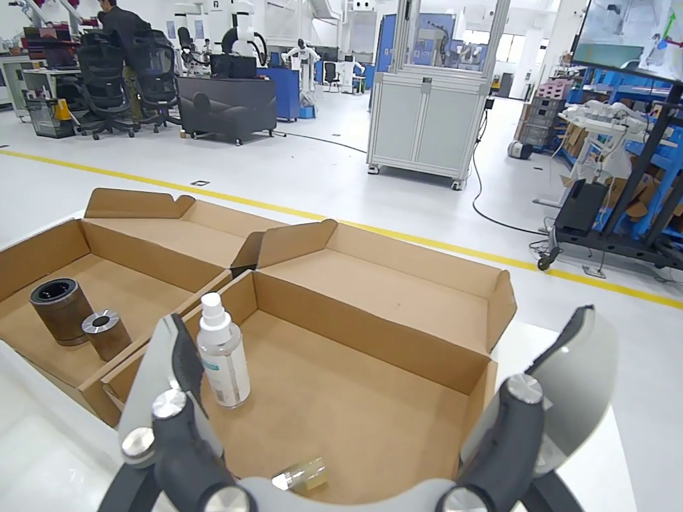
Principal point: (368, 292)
Estimate the offset from the camera to the dark cylindrical bearing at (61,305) in cm, expressed along x right, y down, z forward. -> (-34.2, 1.5, 35.2)
Give the position of the spray bottle in the camera frame (x right, y down, z forward), in cm. -> (-12.6, 4.5, 28.5)
